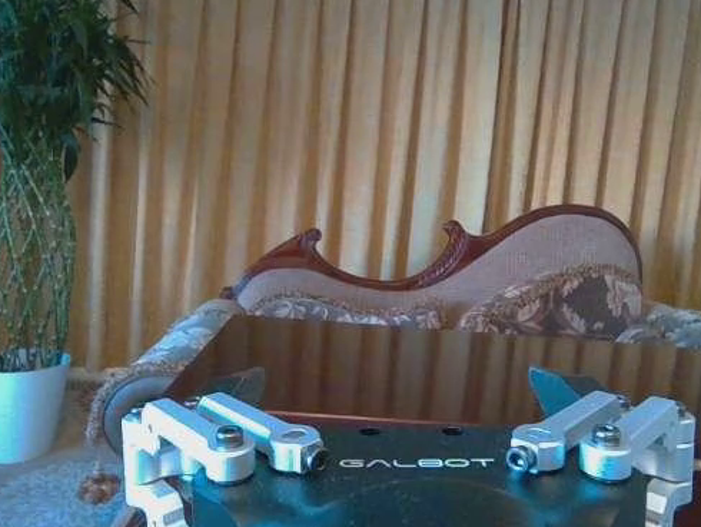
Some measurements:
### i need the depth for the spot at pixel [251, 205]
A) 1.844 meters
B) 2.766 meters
B

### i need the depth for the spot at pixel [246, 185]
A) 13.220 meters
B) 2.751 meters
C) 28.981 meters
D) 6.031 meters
B

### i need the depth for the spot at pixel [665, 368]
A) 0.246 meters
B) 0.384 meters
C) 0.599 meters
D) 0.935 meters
D

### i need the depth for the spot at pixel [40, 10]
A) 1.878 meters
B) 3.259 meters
A

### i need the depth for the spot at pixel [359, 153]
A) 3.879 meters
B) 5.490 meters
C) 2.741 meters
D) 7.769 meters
C

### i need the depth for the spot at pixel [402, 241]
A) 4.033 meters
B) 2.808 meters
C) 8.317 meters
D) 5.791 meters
B

